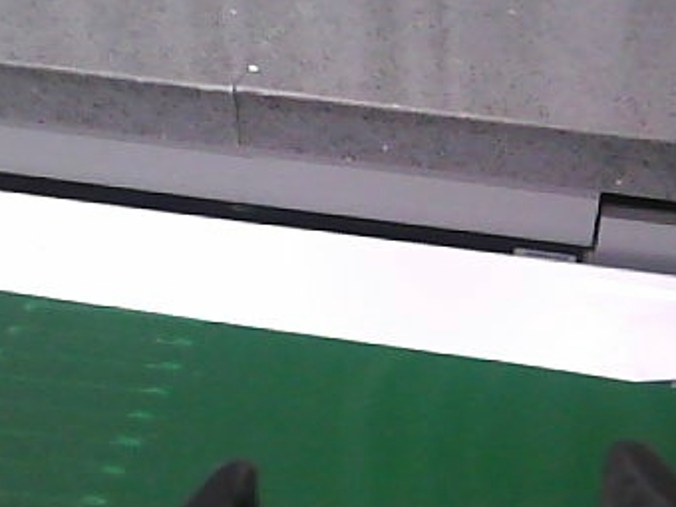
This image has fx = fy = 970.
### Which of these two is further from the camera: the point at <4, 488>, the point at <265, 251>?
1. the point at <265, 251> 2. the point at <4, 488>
1.

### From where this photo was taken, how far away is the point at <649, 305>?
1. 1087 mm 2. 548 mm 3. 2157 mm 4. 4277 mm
2.

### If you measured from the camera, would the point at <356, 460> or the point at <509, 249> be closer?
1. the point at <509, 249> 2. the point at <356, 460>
2.

